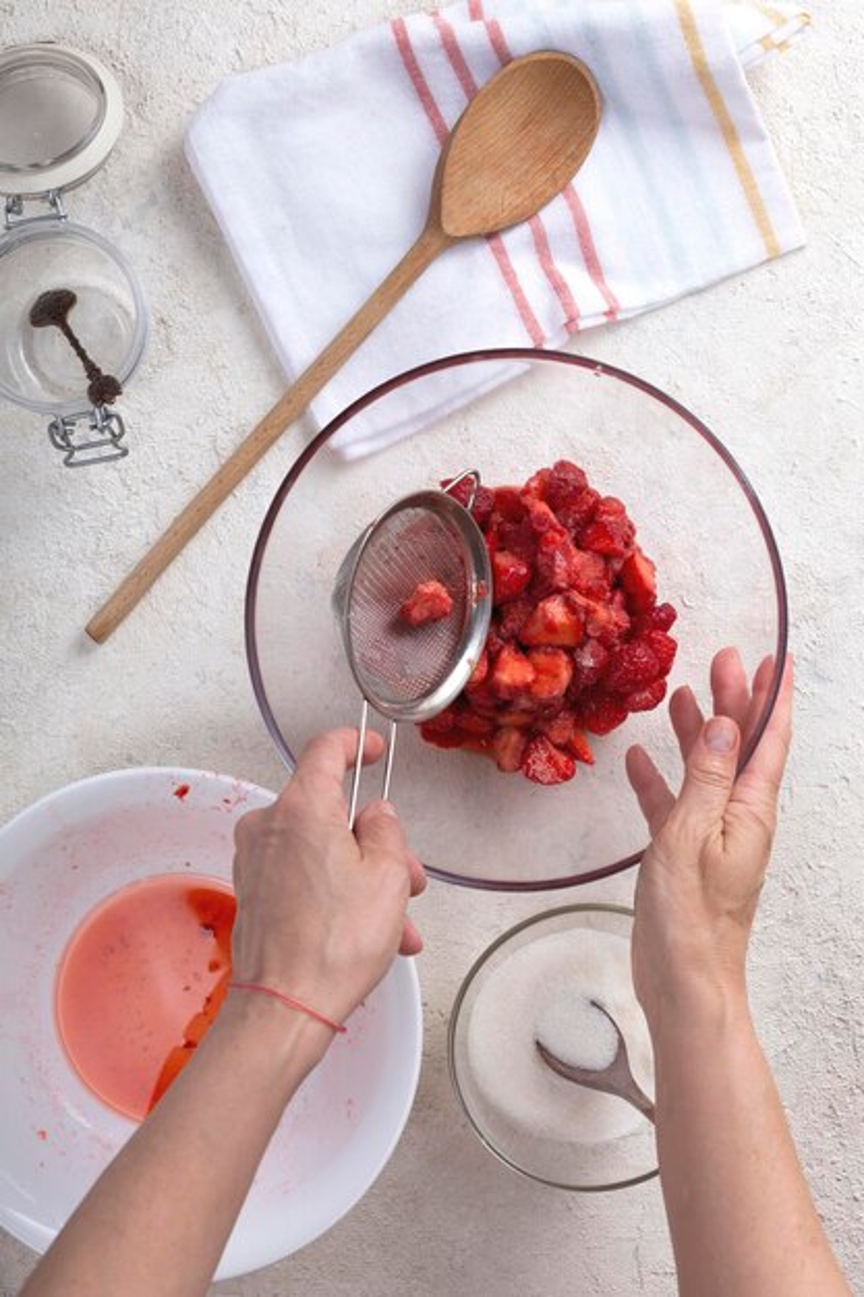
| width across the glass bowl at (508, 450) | 25.4 cm. |
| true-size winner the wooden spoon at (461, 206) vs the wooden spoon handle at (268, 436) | The wooden spoon. |
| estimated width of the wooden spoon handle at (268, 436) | 1.2 cm. |
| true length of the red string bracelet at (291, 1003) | 5.1 cm. |
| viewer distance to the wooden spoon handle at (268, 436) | 110.7 cm. |
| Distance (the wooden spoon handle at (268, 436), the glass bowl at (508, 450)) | 12.2 cm. |
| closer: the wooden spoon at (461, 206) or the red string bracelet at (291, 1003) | The red string bracelet. |
